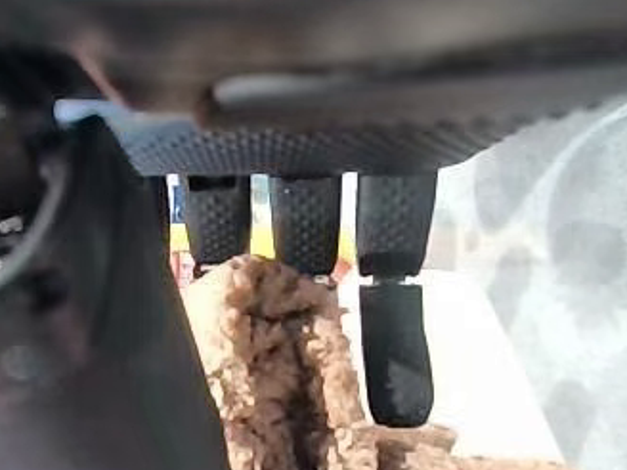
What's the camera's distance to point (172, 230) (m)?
0.137

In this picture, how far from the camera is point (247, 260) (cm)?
10.4

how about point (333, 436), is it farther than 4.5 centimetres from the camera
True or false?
true

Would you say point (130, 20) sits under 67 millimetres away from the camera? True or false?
true

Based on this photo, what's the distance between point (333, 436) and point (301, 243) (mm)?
58

